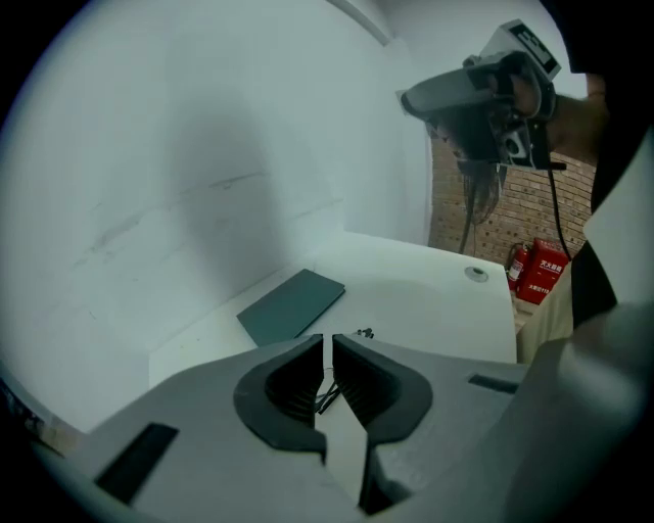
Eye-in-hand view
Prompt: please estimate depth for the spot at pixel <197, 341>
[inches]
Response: 10.7 in.

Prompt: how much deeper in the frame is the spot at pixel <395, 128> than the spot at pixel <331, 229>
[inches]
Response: 8.5 in.

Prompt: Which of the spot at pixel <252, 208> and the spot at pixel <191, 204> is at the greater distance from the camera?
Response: The spot at pixel <252, 208>.

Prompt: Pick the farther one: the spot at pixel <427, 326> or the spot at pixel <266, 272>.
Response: The spot at pixel <266, 272>.

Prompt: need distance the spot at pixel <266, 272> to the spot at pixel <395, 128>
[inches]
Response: 48.3 in.

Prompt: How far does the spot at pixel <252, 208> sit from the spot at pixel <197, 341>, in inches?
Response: 14.2 in.

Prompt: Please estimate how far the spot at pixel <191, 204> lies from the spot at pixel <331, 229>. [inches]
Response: 18.6 in.

